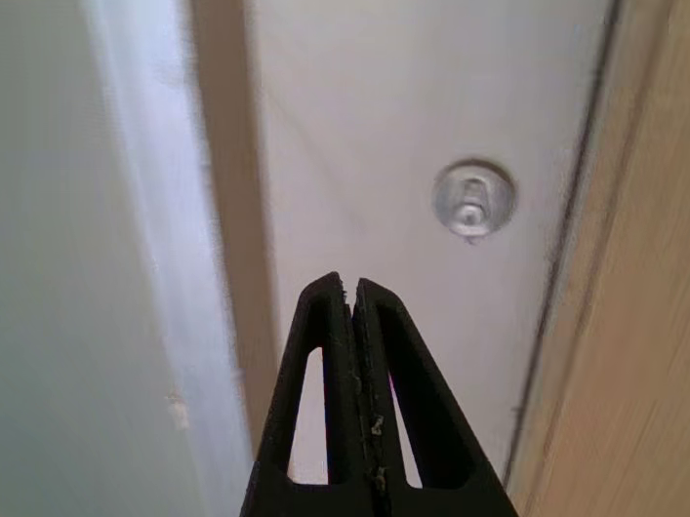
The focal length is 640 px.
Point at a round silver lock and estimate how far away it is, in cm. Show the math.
Position in the image: (472, 197)
Endpoints: (438, 216), (509, 179)
Size in pixels = √((509 − 438)² + (216 − 179)²) = 80 px
Physical size ≈ 4.9 cm
Distance = focal length × physical size ÷ size in pixels = 640 × 4.9 ÷ 80 = 39.2 cm
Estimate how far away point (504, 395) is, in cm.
47.8
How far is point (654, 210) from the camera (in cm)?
21.6
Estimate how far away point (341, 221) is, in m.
0.440
